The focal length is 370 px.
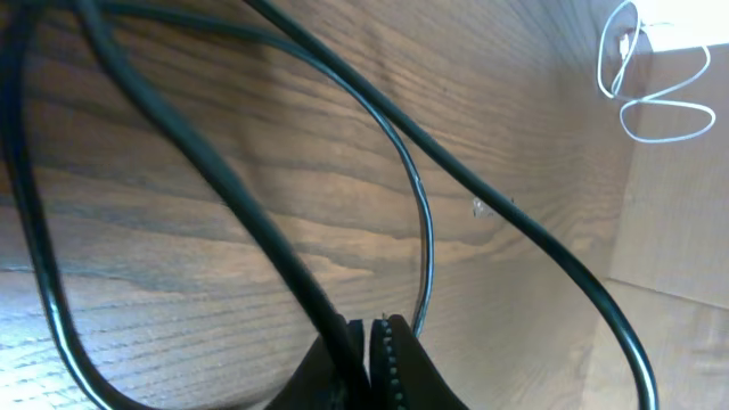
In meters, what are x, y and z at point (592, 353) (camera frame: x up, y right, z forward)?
(-0.276, 0.419, 0.682)

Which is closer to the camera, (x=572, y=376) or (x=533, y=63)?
(x=533, y=63)

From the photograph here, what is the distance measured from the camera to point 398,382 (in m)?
0.065

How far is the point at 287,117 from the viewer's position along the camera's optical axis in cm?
15.3

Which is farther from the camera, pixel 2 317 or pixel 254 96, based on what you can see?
pixel 254 96

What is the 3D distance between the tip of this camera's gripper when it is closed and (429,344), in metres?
0.187

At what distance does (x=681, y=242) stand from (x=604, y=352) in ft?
0.770

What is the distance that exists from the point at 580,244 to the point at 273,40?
19.73 inches

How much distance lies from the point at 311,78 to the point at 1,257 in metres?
0.117

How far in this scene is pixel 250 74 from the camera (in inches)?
5.45

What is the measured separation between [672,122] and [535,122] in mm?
472

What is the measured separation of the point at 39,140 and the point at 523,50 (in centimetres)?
30.5

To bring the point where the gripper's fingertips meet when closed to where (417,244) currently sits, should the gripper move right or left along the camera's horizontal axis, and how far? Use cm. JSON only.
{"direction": "right", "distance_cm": 3.2}

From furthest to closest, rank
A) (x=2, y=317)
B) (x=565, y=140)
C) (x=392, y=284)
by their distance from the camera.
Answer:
(x=565, y=140) → (x=392, y=284) → (x=2, y=317)

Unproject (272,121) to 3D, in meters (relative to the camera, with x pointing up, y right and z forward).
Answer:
(0.034, -0.038, 0.149)

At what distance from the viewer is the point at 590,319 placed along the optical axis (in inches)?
24.88

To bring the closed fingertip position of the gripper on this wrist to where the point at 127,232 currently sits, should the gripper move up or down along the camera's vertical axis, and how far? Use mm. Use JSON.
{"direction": "up", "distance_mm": 25}

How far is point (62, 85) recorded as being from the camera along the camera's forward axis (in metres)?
0.101

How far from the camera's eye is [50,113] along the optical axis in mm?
101

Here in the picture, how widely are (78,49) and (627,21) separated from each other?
1.986 feet

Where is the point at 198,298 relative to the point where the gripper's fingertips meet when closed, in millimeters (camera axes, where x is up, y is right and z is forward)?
(-2, -63, 44)

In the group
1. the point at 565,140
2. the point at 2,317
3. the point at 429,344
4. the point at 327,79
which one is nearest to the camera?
the point at 2,317

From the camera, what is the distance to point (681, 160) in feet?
2.004

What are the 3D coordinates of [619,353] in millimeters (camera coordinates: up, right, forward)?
(-265, 450, 655)

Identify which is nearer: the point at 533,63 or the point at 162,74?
the point at 162,74

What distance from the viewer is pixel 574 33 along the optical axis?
0.363 m

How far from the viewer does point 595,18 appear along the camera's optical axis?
0.398 meters
